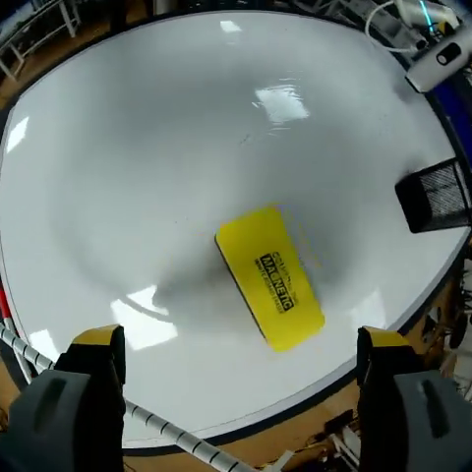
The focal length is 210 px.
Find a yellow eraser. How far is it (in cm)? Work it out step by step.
Pixel: (259, 251)
Edges: (241, 293), (300, 266)
Size in the image = sqrt((300 - 241)^2 + (293 - 266)^2) = 65 px
Actual size ≈ 4.8 cm
Distance from the camera = focal length * actual size / size in the image = 210 * 4.8 / 65 = 15.5 cm
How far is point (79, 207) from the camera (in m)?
0.150
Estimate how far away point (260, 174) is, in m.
0.178
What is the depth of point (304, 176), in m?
0.184
